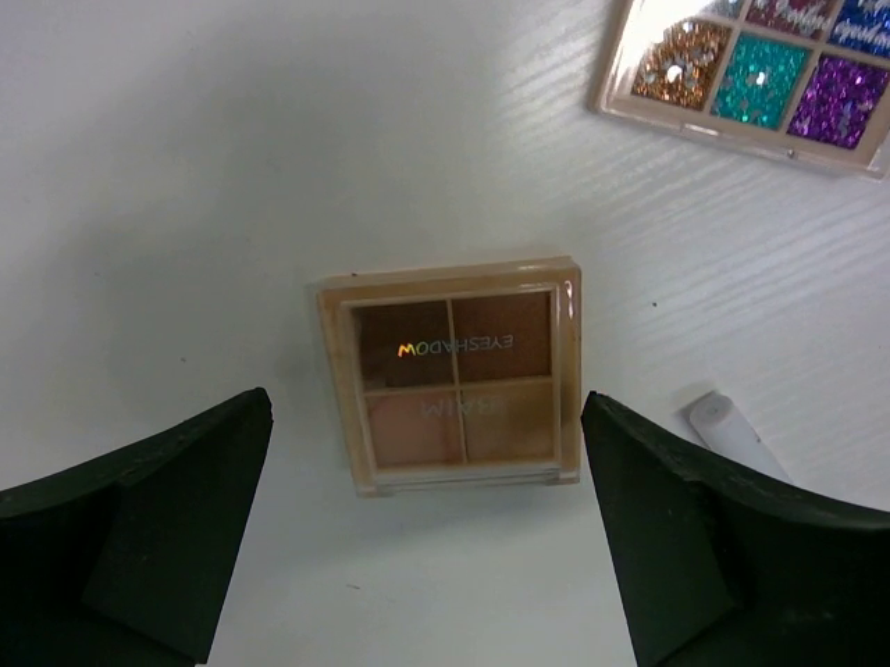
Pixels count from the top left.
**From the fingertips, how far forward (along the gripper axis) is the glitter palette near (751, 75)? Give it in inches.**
Estimated 1.6 inches.

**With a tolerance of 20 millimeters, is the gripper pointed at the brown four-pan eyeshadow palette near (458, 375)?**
yep

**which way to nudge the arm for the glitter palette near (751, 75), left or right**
Right.

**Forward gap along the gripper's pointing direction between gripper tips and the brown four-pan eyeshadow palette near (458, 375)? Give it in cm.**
0.6 centimeters or so.

